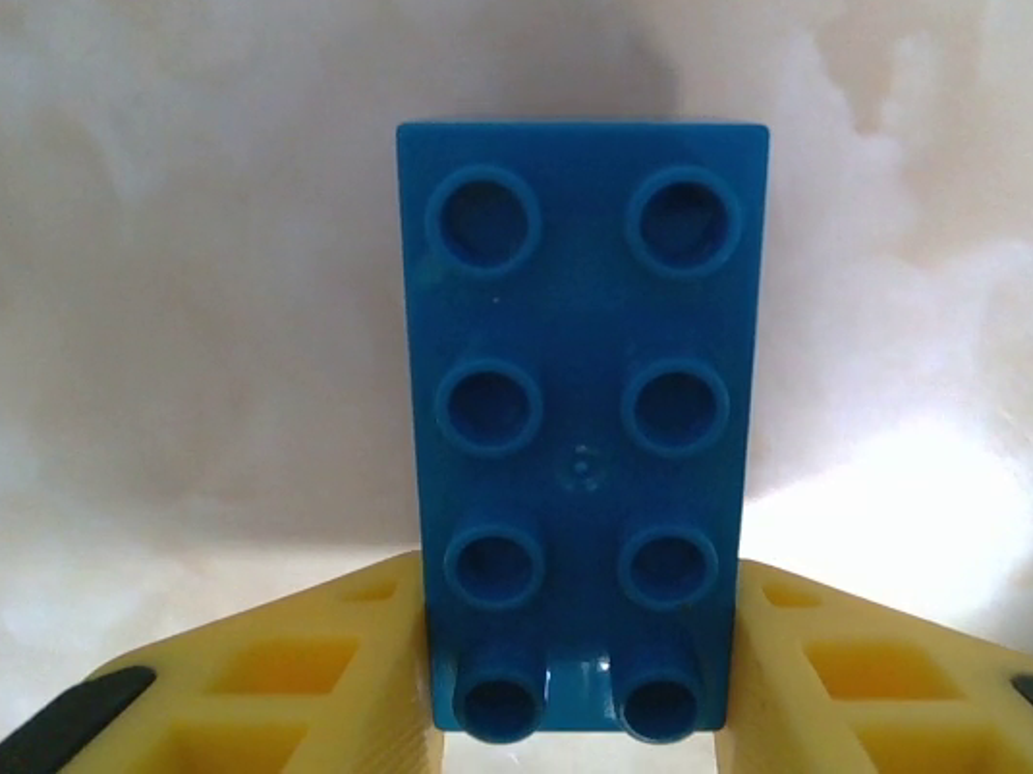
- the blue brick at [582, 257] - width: 1.2 inches
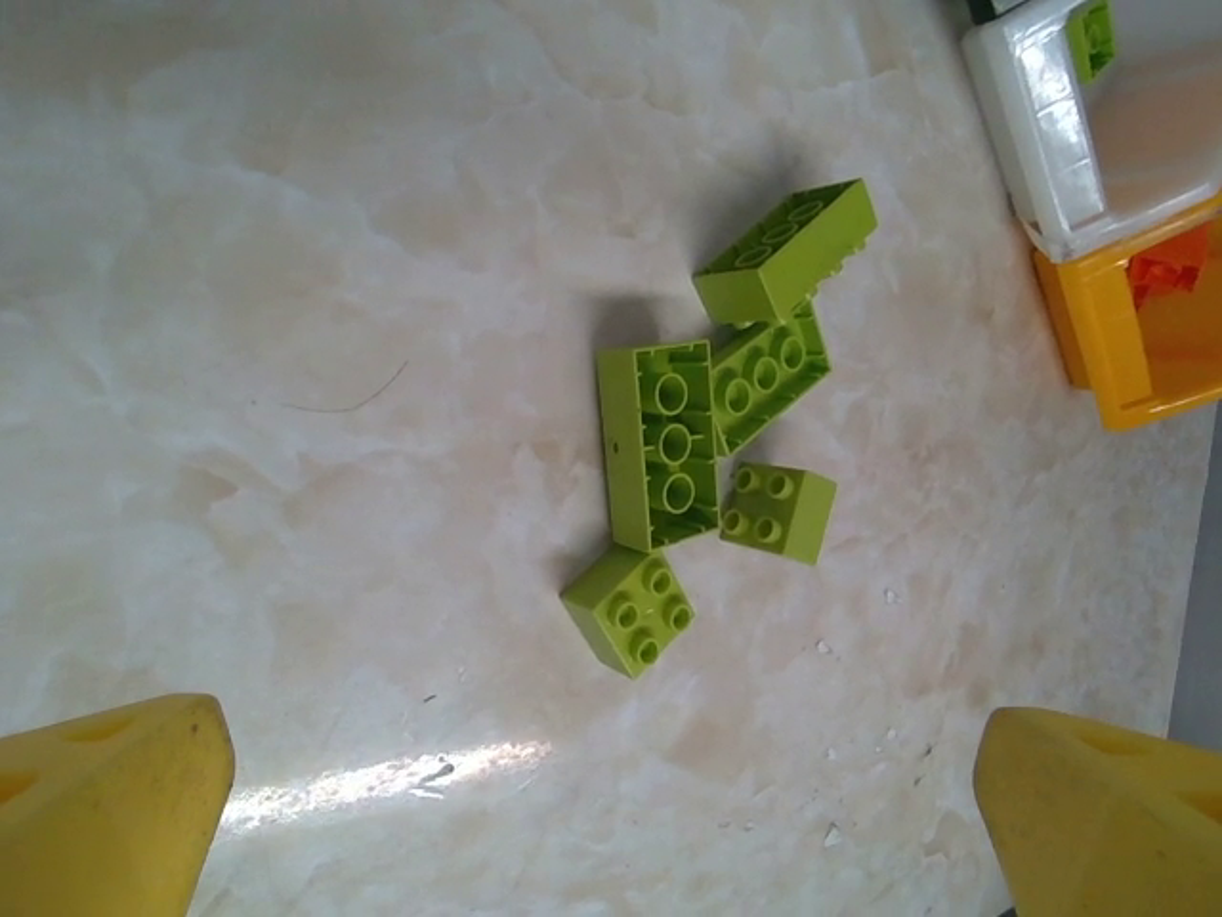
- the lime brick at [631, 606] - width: 1.4 inches
